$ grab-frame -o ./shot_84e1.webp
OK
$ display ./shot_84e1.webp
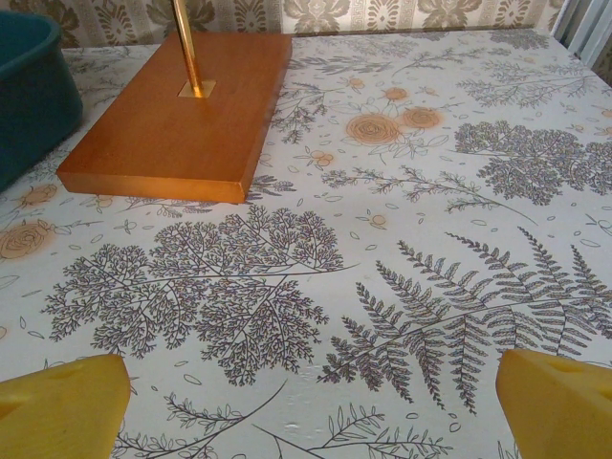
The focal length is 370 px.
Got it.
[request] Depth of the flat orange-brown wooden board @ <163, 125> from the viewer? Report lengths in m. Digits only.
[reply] 0.262
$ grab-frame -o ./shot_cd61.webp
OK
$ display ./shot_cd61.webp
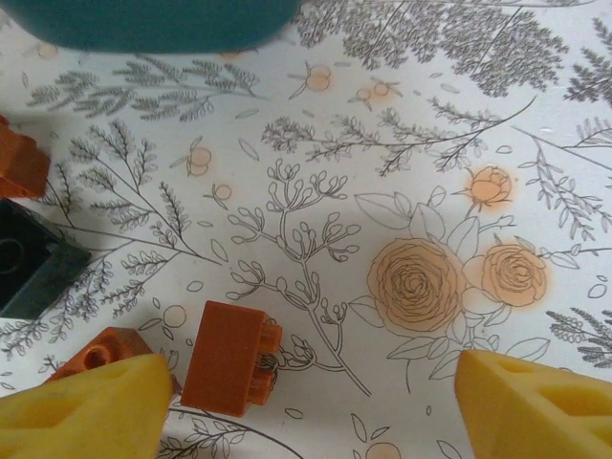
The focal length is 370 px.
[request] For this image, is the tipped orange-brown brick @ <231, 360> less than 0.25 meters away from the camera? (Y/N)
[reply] Y
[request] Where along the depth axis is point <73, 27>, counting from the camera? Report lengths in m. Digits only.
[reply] 0.158
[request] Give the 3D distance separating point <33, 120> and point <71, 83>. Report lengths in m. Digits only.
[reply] 0.024
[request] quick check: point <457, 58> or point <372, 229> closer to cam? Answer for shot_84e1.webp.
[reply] point <372, 229>
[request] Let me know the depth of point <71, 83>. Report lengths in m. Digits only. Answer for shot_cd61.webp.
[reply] 0.177
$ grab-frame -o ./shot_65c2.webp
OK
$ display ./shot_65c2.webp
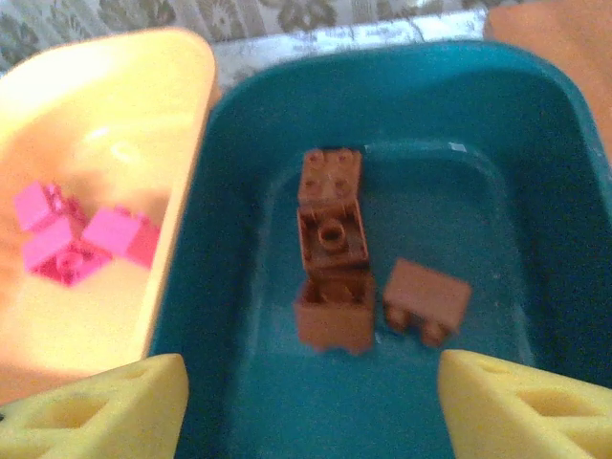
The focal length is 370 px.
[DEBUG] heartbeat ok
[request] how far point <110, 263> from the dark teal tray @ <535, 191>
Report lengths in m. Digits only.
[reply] 0.238
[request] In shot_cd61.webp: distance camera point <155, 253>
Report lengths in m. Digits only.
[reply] 0.154
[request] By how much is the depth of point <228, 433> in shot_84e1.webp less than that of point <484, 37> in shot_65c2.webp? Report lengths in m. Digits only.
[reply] 0.092
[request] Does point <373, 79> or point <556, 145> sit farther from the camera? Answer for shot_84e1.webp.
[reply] point <373, 79>
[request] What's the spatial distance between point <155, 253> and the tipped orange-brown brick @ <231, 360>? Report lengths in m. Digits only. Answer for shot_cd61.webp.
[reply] 0.064
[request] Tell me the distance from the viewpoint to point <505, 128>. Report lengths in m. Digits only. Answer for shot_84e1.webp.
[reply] 0.281
